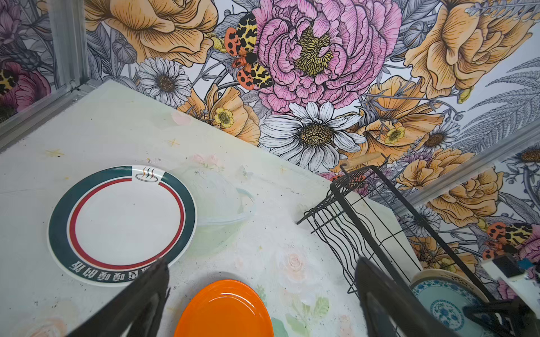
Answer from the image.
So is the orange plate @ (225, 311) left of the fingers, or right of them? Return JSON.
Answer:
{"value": "left"}
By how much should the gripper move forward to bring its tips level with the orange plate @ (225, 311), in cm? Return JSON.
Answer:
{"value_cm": 10.6}
